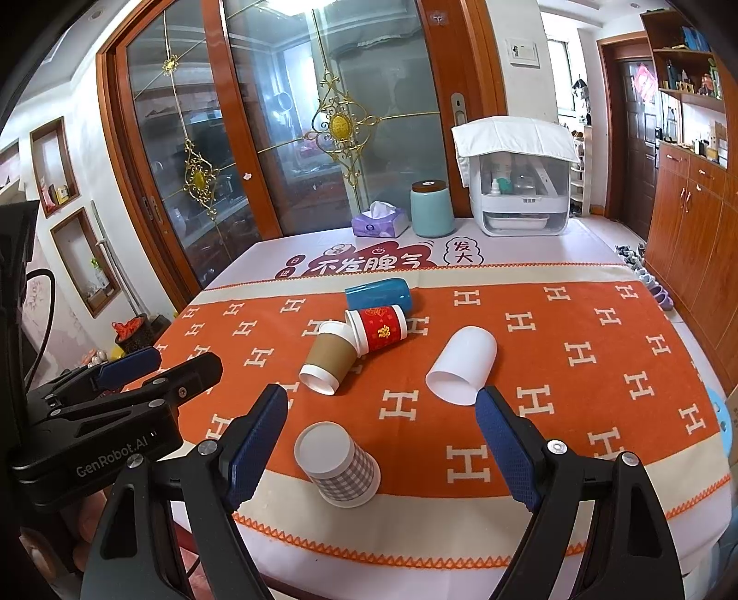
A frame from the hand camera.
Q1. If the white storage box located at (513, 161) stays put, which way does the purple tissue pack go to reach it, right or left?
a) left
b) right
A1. b

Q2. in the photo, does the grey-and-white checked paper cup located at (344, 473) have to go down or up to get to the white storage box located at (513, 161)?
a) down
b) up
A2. b

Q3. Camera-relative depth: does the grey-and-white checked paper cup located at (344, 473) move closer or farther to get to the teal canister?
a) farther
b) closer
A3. a

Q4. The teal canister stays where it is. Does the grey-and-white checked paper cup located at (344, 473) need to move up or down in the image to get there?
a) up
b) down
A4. a

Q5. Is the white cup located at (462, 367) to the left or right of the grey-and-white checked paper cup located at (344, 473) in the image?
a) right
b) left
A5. a

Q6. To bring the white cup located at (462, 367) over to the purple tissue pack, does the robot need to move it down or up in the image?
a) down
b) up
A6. b

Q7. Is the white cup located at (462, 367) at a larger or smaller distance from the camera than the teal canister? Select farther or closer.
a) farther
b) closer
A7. b

